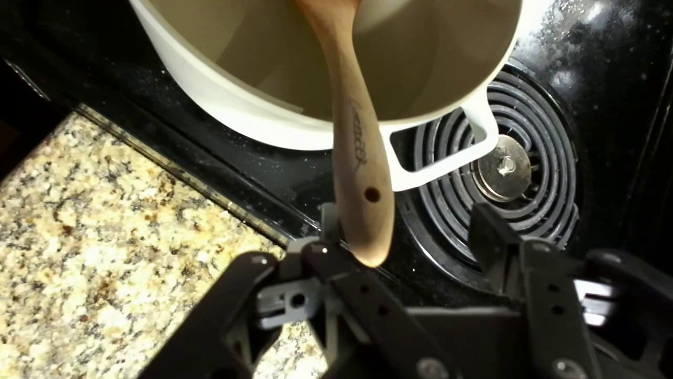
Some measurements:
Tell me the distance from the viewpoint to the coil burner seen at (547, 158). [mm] 376
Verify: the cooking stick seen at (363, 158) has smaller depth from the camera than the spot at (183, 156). Yes
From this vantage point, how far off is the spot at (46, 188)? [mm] 285
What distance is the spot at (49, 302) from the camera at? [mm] 275
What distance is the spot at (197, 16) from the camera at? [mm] 265
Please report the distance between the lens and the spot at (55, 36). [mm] 254
